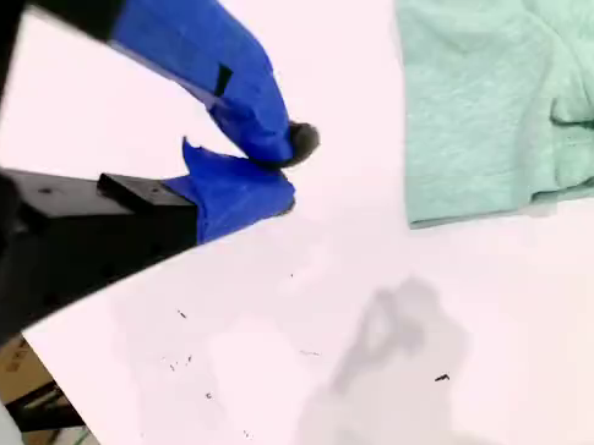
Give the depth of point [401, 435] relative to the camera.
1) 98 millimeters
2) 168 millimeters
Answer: 2)
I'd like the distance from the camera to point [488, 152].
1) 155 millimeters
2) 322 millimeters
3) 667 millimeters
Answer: 1)
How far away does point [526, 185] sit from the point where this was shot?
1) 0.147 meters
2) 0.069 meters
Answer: 1)
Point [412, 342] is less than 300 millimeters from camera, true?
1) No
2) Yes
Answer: 2)
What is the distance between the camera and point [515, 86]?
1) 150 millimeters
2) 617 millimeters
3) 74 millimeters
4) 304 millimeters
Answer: 1)
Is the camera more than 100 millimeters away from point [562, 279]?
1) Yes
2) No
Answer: 1)
